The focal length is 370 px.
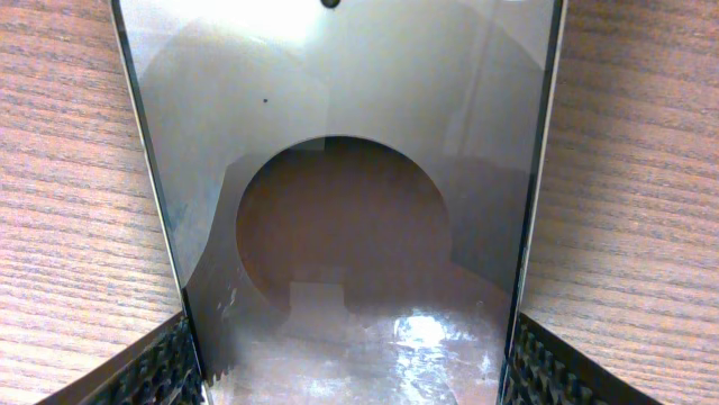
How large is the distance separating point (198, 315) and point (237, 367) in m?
0.02

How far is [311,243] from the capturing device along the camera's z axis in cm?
7.8

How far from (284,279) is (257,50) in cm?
4.7

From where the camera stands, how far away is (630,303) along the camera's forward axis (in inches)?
3.68

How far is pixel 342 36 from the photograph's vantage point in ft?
0.21

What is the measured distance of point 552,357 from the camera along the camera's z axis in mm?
69

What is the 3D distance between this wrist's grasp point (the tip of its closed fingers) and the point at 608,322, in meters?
0.07

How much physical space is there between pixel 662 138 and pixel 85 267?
0.14 meters

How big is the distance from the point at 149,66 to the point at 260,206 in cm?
3.4

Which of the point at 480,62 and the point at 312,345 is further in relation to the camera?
the point at 312,345

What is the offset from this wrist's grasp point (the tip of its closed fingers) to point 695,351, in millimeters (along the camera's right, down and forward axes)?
(92, 7, 4)

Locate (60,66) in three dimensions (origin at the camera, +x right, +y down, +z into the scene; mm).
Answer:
(-62, -28, 74)

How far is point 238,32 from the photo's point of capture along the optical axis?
65 millimetres

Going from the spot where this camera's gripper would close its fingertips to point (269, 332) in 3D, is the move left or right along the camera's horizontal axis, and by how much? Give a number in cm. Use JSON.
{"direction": "left", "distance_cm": 2.1}

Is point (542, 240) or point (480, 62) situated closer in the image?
point (480, 62)

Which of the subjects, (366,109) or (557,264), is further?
(557,264)

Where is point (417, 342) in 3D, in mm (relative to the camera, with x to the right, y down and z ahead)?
(13, 33, 85)

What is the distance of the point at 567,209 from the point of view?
3.32 inches

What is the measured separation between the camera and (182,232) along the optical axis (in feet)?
0.26

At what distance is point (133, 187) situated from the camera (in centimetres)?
8.3

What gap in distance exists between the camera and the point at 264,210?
0.08 metres

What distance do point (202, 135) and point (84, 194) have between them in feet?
0.12

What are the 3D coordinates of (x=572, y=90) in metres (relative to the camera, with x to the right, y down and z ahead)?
(0.043, -0.023, 0.075)

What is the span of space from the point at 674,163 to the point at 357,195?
7.1 centimetres
